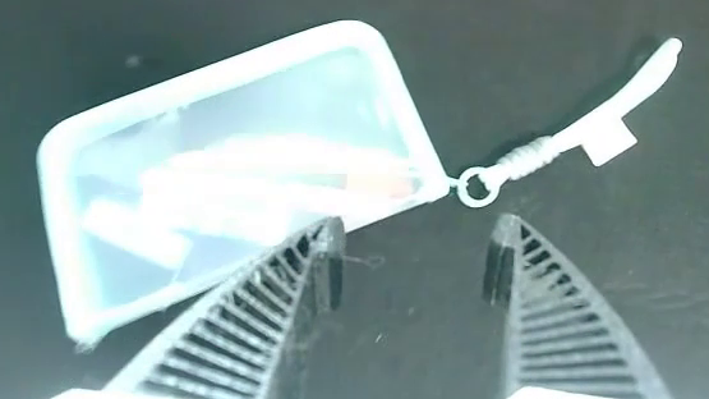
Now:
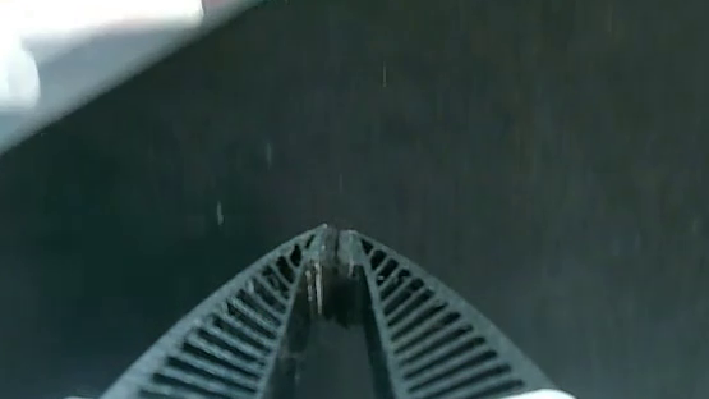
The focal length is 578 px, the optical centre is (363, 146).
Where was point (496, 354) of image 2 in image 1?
on the gripper
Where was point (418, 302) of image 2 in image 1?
on the gripper
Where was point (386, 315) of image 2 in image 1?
on the gripper
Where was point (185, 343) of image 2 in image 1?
on the gripper
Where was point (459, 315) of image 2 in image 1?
on the gripper
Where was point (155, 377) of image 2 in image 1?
on the gripper
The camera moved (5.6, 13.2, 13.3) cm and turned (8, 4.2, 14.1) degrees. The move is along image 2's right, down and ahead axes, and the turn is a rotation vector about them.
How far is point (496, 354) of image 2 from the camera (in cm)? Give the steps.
Same point in image 1: it moves with the camera, so can't triangulate
Depth by eye ≈ 9.2 cm
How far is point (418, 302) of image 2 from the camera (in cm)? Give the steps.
Same point in image 1: it moves with the camera, so can't triangulate
Depth by eye ≈ 10.7 cm
